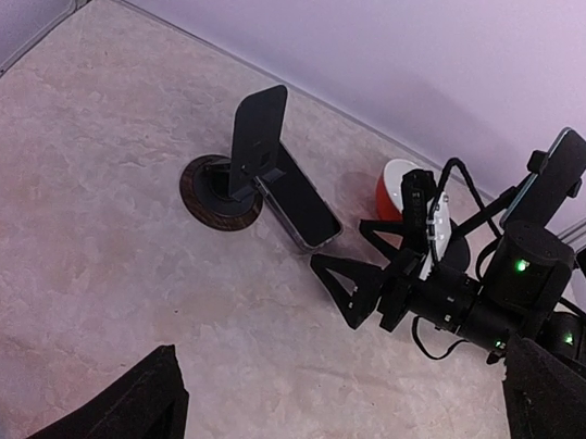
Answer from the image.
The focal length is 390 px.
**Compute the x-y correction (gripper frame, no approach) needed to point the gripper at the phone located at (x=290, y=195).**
Go 2.2 inches to the left and 4.8 inches down.

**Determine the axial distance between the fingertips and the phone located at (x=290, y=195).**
The phone located at (x=290, y=195): 12.7 inches.

